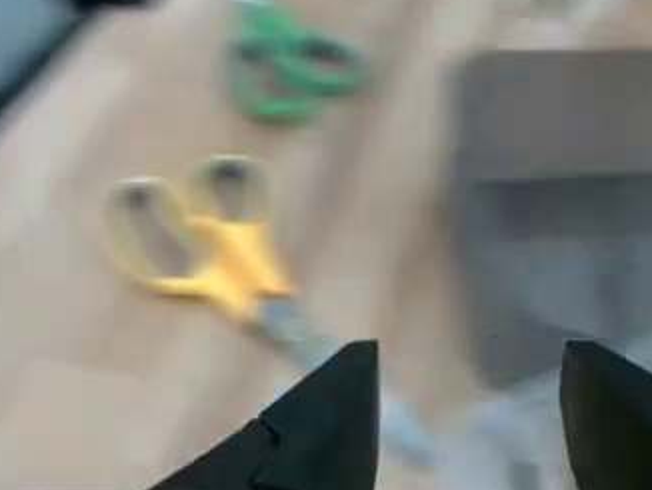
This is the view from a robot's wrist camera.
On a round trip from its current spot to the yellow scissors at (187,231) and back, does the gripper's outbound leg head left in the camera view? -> Yes
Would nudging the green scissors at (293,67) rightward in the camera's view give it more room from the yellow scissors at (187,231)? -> Yes
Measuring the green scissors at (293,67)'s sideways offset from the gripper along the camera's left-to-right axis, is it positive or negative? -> Negative
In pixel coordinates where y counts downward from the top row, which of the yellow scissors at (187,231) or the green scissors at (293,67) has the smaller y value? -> The green scissors
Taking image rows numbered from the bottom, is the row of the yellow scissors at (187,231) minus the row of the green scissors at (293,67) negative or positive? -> Negative
